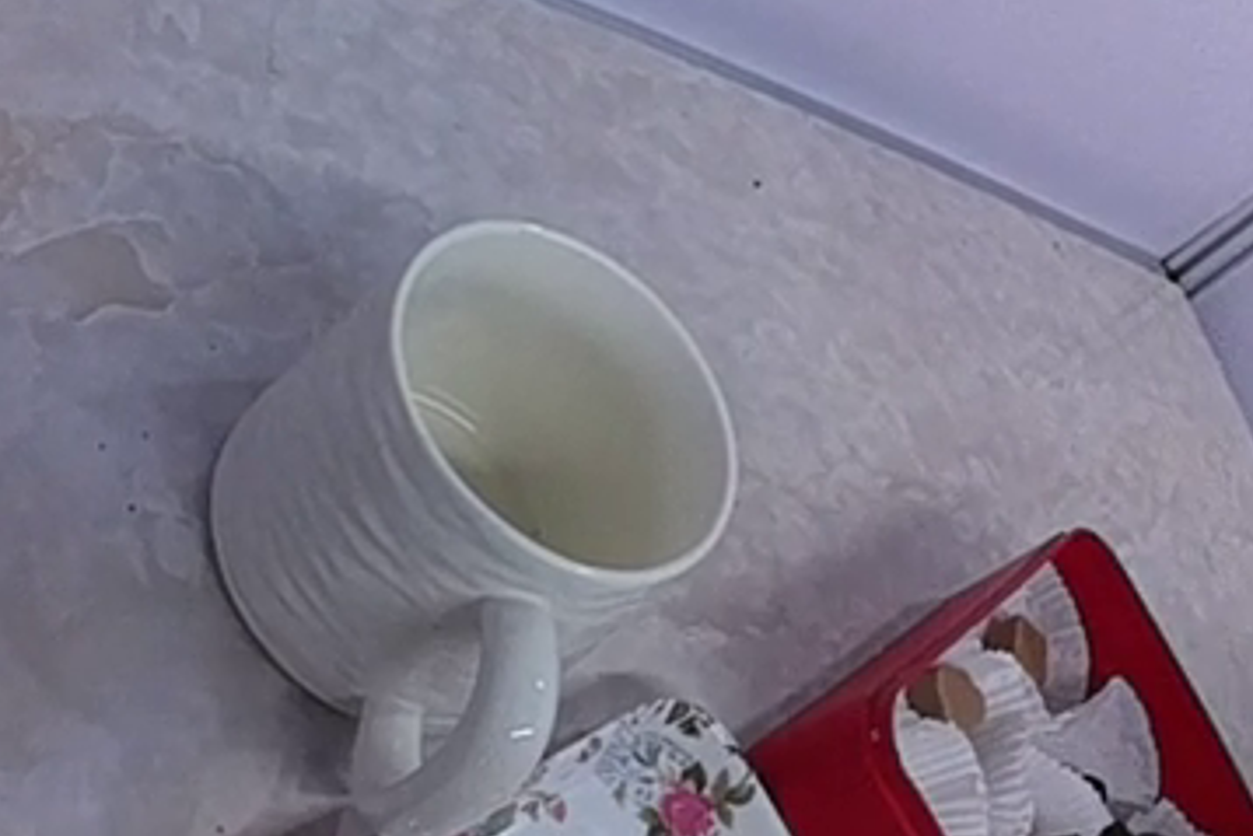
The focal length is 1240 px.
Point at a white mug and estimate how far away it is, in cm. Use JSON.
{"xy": [488, 543], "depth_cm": 23.0}
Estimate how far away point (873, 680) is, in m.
0.340
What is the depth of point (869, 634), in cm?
40.9
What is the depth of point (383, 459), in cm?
23.7
